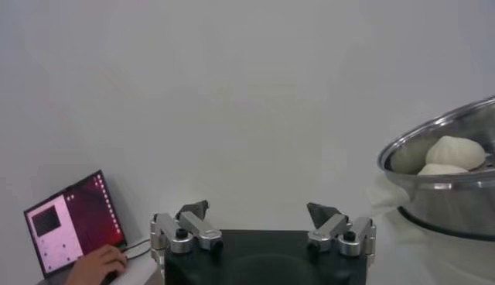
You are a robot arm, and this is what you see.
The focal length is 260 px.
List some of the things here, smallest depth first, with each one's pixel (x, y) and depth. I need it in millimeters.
stainless steel steamer pot: [462, 206], 259 mm
white steamed bun: [431, 169], 348 mm
white steamed bun: [466, 154], 396 mm
laptop: [81, 218], 809 mm

